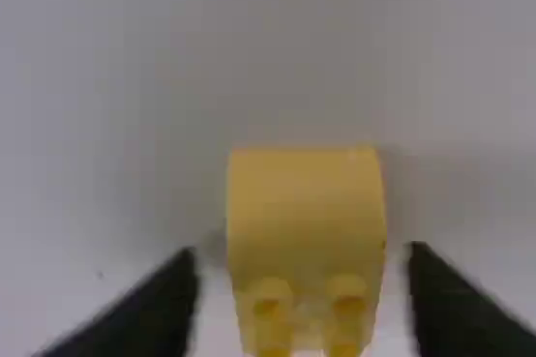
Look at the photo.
which direction should the robot hand go, and how much, to face the yellow block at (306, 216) straight on
No need to be exact. 0 in to the right, 1 in up
